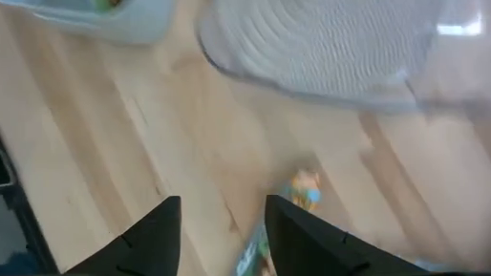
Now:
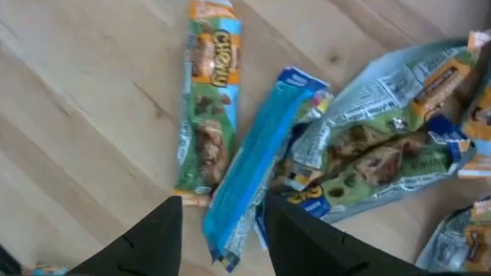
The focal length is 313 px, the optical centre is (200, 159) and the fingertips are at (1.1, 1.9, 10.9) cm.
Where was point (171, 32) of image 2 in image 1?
[266, 175]
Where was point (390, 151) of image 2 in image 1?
out of view
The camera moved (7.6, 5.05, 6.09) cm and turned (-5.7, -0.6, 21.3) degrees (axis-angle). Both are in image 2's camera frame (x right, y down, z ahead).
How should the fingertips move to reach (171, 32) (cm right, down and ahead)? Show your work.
In image 1: (266, 175)
Lens distortion: small
Without the rotation = (266, 175) rotated by (5.7, 0.6, -21.3) degrees = (265, 119)
Parallax in x = 265 - 171 = 94 px
Pixels from centre = 265 - 200 = 65 px
Depth = (focal length * move right - pixels from centre * move ahead) / parallax = (313 * 7.6 - 65 * 6.09) / 94 = (2378.8 - 395.85) / 94 = 1982.95 / 94 = 21.1 cm
Right of the camera = (x - centre x) * depth / focal length = (171 - 200) * 21.1 / 313 = -2.0 cm
Down from the camera = (y - centre y) * depth / focal length = (32 - 159) * 21.1 / 313 = -8.6 cm
Offset = (right, down, depth) - fingertips = (-2.0, -8.6, 21.1) - (1.1, 1.9, 10.9) = (-3.1, -10.5, 10.2) cm
Would closing now pinch that exact spot? no
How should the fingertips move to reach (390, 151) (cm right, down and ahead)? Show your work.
In image 1: out of view, so can't triangulate
Depth by eye: about 17.9 cm
Right of the camera = (x - centre x) * depth / focal length = (390 - 200) * 17.9 / 313 = 10.9 cm
Down from the camera = (y - centre y) * depth / focal length = (151 - 159) * 17.9 / 313 = -0.5 cm
Offset = (right, down, depth) - fingertips = (10.9, -0.5, 17.9) - (1.1, 1.9, 10.9) = (9.8, -2.4, 7.0) cm
Would closing now pinch that exact spot? no
